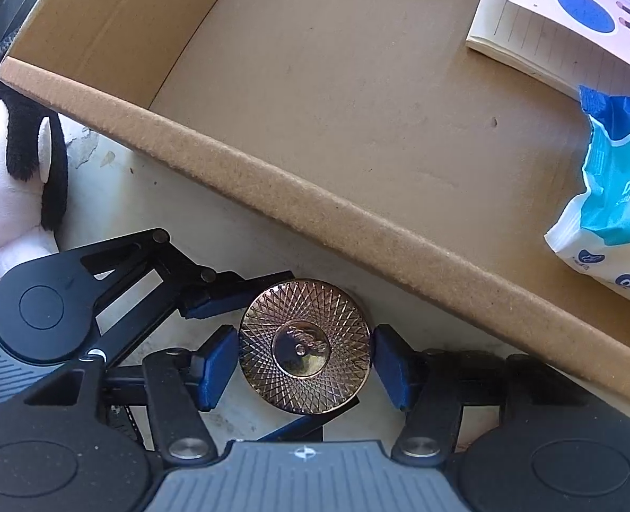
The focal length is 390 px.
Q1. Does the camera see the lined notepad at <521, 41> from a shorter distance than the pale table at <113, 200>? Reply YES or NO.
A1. YES

